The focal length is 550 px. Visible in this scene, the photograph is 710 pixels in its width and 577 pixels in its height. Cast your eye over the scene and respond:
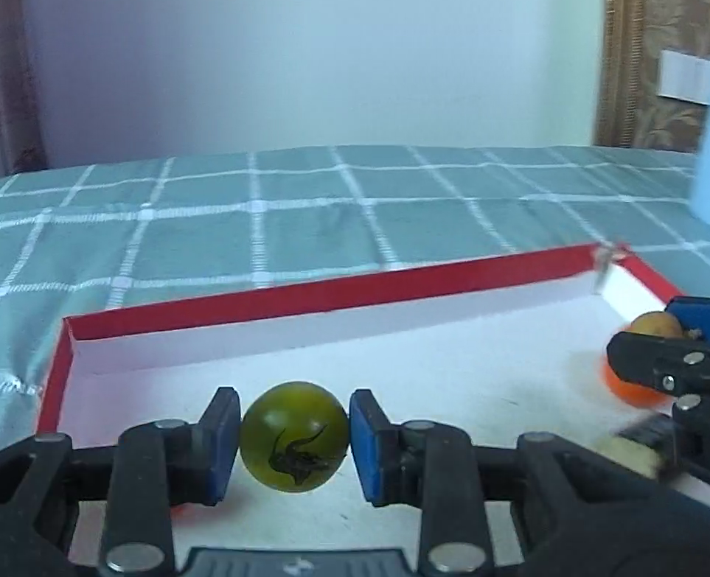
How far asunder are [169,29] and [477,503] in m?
1.174

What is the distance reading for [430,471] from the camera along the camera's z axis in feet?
0.288

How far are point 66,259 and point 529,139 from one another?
981 mm

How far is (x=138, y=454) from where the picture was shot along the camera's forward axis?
0.281 feet

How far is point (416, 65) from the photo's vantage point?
104.0 cm

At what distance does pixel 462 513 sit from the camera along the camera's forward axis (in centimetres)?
7.4

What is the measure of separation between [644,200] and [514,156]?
168 millimetres

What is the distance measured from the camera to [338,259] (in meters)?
0.377

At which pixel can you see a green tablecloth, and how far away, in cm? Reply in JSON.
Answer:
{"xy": [239, 221], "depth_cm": 42.6}

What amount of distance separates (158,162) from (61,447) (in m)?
0.532

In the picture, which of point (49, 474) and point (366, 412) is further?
point (366, 412)

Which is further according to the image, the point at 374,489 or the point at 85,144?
the point at 85,144

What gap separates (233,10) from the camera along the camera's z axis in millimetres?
997

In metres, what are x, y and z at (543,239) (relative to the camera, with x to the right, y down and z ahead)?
(0.149, -0.037, 0.417)

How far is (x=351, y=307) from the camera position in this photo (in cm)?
28.6

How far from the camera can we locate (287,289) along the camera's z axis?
0.273 meters

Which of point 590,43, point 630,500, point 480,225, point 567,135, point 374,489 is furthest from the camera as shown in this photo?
point 567,135

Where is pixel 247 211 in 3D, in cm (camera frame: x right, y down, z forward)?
(-8.8, -6.3, 44.1)
